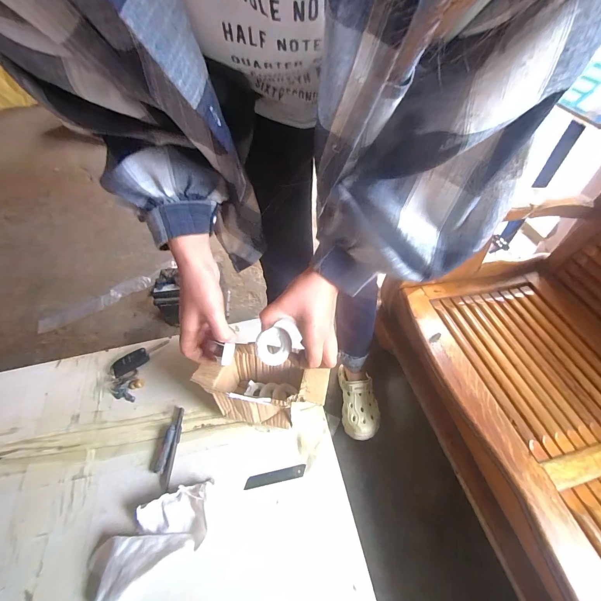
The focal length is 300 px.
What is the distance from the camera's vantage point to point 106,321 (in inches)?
45.59

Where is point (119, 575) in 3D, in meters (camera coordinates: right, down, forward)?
(-0.228, 0.347, 0.379)

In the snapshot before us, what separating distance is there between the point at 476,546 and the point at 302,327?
28.16 inches

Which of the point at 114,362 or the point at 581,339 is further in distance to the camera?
the point at 581,339

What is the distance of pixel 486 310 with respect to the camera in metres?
0.863

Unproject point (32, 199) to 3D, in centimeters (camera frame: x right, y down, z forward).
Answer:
(-152.5, -57.7, 171.1)

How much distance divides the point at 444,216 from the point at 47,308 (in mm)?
1420

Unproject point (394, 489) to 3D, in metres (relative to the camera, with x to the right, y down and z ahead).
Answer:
(0.258, 0.516, 0.822)

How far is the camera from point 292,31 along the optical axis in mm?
190

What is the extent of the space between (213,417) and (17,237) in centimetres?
159.2

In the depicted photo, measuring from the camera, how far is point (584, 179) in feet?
3.241

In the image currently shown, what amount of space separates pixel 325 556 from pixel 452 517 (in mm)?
475

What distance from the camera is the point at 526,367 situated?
2.471 feet

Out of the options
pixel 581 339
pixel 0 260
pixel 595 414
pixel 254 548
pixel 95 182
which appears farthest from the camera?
pixel 95 182

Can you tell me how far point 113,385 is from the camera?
57.2 centimetres

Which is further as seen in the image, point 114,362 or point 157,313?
point 157,313

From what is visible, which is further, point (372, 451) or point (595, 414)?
point (372, 451)

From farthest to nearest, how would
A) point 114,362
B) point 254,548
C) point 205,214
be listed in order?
1. point 114,362
2. point 254,548
3. point 205,214

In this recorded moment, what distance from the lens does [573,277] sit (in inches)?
35.42

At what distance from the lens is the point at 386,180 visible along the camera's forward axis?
0.317 meters

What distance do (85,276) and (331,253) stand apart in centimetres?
135.3

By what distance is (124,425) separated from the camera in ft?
1.731

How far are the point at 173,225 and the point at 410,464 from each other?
86.2 cm
